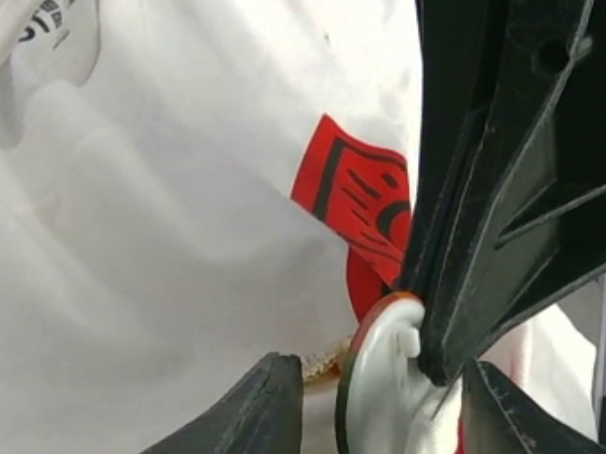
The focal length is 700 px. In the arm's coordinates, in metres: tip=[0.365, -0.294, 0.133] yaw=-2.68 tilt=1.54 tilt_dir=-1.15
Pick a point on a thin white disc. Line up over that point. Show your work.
Thin white disc: pixel (381, 417)
Spot straight below the gripper: (380, 372)
Gap right in the image ≈ 0.001 m
Gap up in the image ≈ -0.011 m
Image right, in the arm's axes = (cos(yaw), sin(yaw)) = (cos(-2.68), sin(-2.68)) = (-0.895, -0.445)
Image up, in the arm's axes = (-sin(yaw), cos(yaw)) = (0.445, -0.895)
Move = gap right · image right + gap up · image up = 0.001 · (-0.895, -0.445) + (-0.011) · (0.445, -0.895) = (-0.006, 0.009) m
Target = tip + move = (0.365, -0.294) + (-0.006, 0.009) = (0.359, -0.285) m
Distance to move = √((-0.006)² + 0.009²) = 0.011 m
Lined up before moving (within 0.02 m)? 0.011 < 0.02, so yes
